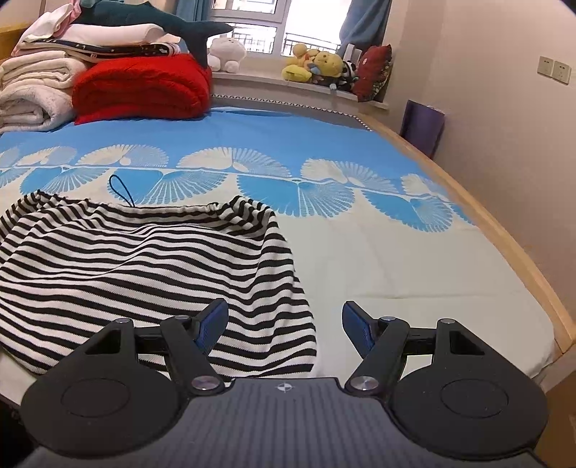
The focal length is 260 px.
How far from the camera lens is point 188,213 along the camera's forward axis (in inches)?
14.16

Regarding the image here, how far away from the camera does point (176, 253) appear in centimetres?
29.4

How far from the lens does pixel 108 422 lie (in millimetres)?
37

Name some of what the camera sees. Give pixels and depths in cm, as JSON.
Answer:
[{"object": "bed cover", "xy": [360, 252], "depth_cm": 44.7}]

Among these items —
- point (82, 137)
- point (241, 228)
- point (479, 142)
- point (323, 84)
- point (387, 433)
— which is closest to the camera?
point (387, 433)

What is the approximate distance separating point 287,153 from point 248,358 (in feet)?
2.088

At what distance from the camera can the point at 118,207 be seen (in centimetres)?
35.9

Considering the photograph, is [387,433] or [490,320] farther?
[490,320]

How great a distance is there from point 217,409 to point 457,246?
0.626 m

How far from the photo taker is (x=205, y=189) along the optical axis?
0.532 meters

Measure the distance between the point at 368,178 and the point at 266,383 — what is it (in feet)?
2.397

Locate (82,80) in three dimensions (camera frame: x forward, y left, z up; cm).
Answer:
(68.3, 79.3, 63.4)

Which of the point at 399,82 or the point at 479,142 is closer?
the point at 479,142

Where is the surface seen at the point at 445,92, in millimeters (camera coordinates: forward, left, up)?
(1168, -927, 859)

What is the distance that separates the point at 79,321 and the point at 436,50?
1969mm

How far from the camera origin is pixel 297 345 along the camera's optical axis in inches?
10.01

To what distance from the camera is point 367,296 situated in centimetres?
36.8

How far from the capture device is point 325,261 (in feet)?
1.360
